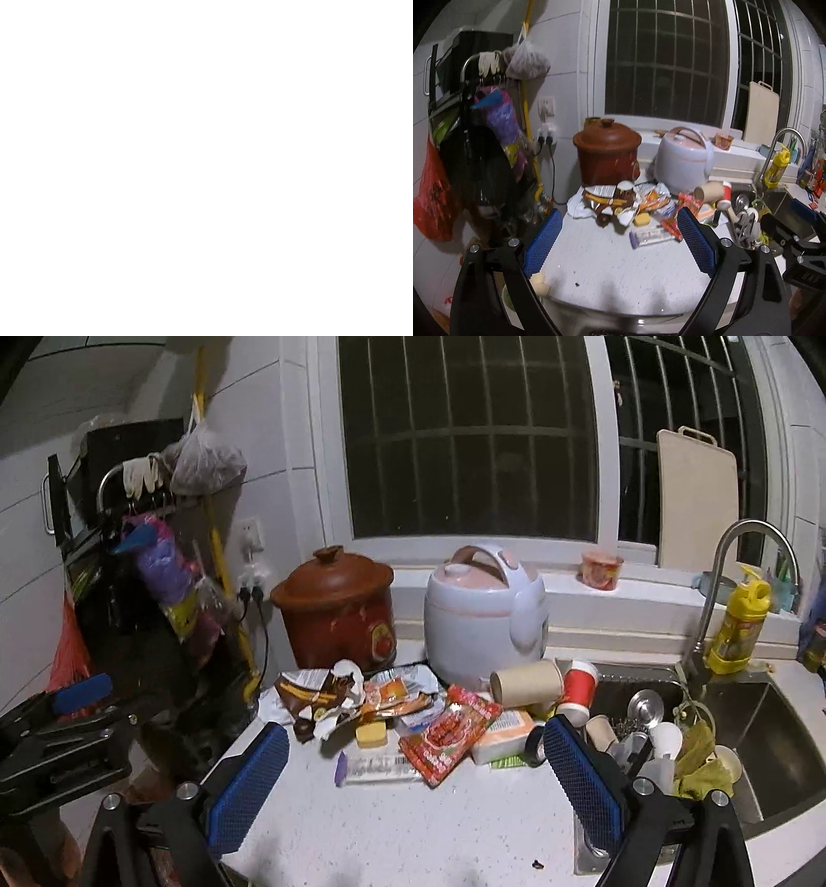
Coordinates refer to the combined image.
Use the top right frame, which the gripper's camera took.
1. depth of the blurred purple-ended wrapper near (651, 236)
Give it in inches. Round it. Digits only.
15
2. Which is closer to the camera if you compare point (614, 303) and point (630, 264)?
point (614, 303)
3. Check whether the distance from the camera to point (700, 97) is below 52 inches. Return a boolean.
true
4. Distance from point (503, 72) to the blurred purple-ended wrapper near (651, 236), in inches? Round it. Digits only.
30
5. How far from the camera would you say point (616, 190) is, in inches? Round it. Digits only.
18
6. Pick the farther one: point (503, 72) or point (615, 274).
point (503, 72)
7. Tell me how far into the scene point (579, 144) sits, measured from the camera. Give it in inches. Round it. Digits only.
19
